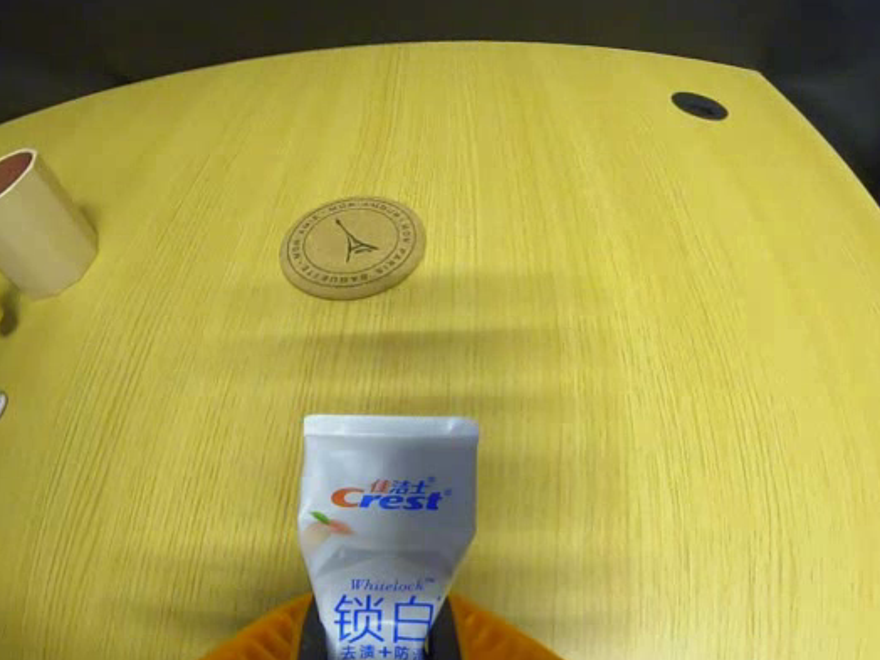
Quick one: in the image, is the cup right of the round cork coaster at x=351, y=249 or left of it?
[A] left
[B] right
A
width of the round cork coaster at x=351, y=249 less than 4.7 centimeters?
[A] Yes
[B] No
B
